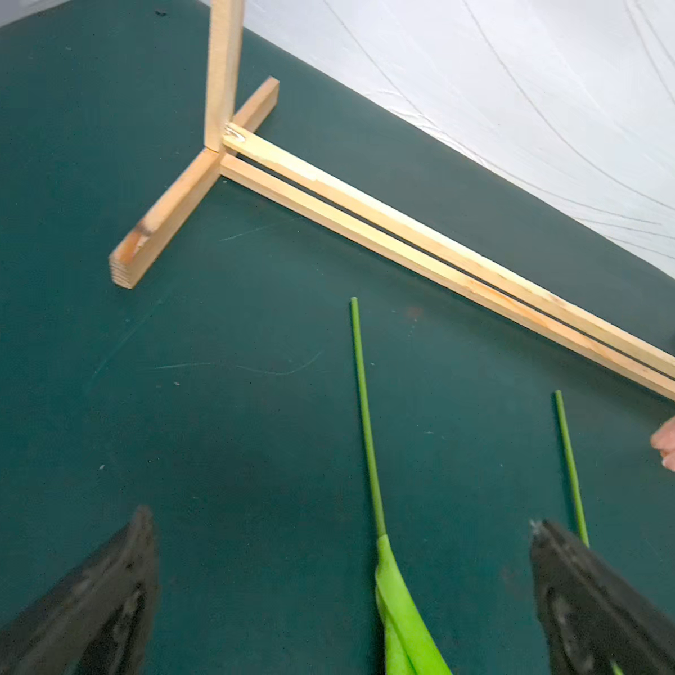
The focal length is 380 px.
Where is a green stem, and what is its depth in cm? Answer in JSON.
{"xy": [358, 341], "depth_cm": 28.0}
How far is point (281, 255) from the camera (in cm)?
29.8
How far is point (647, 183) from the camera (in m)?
0.499
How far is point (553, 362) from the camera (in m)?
0.352
